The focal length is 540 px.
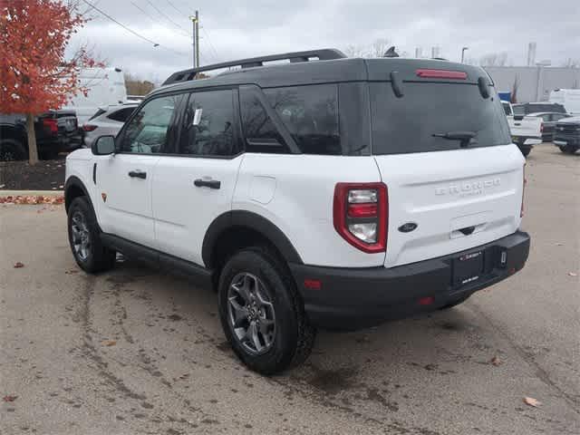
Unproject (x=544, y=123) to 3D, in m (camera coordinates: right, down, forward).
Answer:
(11.09, -4.09, 23.72)

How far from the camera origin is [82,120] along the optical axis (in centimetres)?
1658

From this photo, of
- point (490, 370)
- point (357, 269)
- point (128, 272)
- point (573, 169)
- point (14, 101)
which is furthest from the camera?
point (573, 169)

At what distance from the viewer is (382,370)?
3615 millimetres

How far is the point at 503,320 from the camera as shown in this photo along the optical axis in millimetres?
4457

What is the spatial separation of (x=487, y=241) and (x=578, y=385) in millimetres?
1060

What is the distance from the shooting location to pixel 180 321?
4.43 meters

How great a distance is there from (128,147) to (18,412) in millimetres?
2380

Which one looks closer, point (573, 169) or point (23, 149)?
point (23, 149)

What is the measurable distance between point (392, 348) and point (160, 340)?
171 centimetres

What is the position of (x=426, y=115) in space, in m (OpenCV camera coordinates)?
(0.80, -0.60, 3.20)

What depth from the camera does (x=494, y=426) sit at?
2953 mm

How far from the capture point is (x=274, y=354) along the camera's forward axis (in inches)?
132

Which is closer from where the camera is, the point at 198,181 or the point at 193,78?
the point at 198,181

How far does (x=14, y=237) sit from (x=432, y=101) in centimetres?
596

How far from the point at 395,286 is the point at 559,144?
67.1 feet

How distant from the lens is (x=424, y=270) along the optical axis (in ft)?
9.87

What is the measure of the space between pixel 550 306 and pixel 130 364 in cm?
351

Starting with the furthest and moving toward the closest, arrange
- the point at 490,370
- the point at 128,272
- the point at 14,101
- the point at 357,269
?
the point at 14,101
the point at 128,272
the point at 490,370
the point at 357,269

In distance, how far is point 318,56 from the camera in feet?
11.2

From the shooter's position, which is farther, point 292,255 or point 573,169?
point 573,169

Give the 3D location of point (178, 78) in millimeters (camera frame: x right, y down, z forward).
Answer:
(-996, -1238, 4836)

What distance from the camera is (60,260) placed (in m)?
6.09
